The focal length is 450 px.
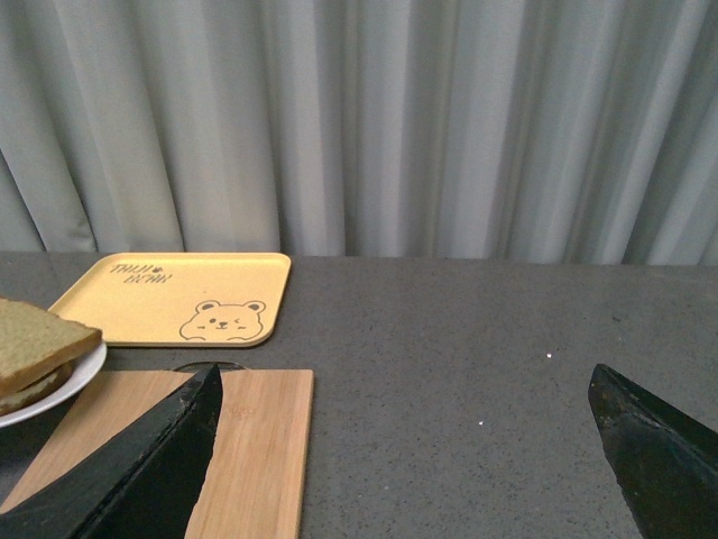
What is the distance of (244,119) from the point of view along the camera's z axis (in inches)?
25.14

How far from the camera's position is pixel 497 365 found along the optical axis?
20.39 inches

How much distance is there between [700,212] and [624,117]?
190mm

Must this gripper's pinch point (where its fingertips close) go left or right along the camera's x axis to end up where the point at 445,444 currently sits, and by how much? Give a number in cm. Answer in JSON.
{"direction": "right", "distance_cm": 7.4}

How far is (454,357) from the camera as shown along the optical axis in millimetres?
530

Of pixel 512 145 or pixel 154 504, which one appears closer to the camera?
pixel 154 504

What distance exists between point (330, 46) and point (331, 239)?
0.947 ft

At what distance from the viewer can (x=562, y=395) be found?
0.477 metres

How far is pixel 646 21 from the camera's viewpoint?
22.95 inches

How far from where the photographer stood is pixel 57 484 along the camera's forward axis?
0.212 feet

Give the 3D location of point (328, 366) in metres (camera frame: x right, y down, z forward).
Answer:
(-0.036, 0.106, 0.517)

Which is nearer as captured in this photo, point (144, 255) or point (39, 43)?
point (39, 43)

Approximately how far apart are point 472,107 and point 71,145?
608mm

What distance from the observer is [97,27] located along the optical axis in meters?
0.562

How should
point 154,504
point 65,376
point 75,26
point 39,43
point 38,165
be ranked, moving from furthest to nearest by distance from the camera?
point 38,165 → point 39,43 → point 75,26 → point 65,376 → point 154,504

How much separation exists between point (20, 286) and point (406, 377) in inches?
23.68

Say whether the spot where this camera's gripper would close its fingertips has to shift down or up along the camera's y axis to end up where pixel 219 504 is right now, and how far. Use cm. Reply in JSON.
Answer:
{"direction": "down", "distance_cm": 15.8}

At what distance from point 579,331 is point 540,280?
135 millimetres

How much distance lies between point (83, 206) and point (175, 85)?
0.275m

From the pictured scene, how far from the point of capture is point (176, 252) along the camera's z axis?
30.15 inches

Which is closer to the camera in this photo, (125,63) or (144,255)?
(125,63)

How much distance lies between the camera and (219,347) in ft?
1.799

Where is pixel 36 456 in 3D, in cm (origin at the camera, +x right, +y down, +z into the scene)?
(-29.1, 16.4, 39.9)

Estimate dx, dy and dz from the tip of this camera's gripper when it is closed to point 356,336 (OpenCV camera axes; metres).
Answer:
(-0.012, 0.055, 0.465)

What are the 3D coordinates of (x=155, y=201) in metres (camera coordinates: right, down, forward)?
(-0.324, -0.117, 0.706)

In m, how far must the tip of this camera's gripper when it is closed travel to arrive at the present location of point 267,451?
0.332

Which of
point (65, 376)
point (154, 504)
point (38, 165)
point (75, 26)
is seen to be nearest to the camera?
point (154, 504)
